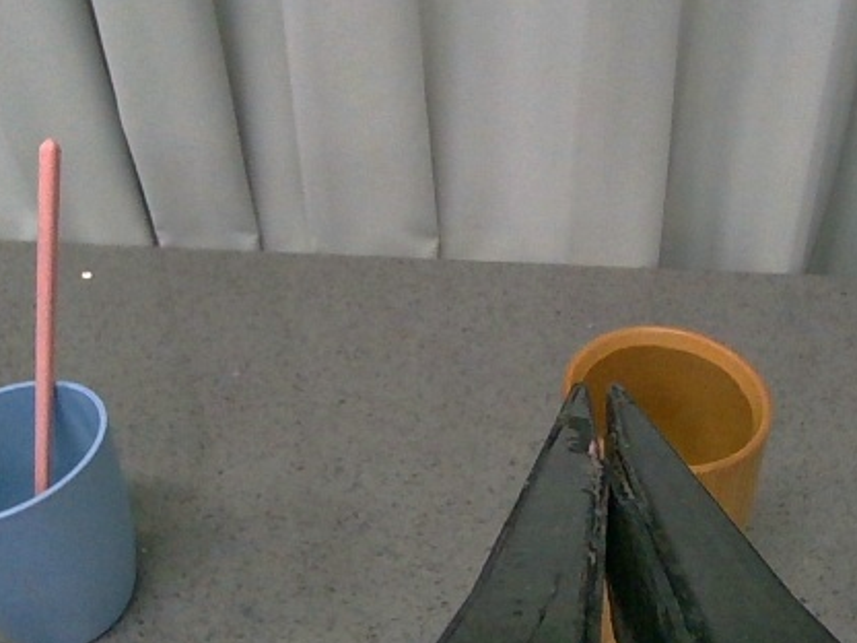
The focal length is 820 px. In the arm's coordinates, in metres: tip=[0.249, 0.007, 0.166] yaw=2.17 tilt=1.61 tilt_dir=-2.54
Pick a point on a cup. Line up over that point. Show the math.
Cup: at (42, 565)
Spot straight below the gripper: below the picture
Offset right in the picture ≈ -0.199 m
Offset up in the picture ≈ 0.143 m
Picture right, in the arm's axes = (cos(yaw), sin(yaw)) = (cos(2.17), sin(2.17)) = (-0.564, 0.826)
Picture up, in the arm's axes = (-sin(yaw), cos(yaw)) = (-0.826, -0.564)
Move = offset right × picture right + offset up × picture up = -0.199 × (-0.564, 0.826) + 0.143 × (-0.826, -0.564) = (-0.006, -0.245) m
Target = tip + move = (0.249, 0.007) + (-0.006, -0.245) = (0.243, -0.238) m
Distance to move = √((-0.006)² + (-0.245)²) = 0.245 m
Lined up already (within 0.02 m)? 0.245 ≥ 0.02, so no
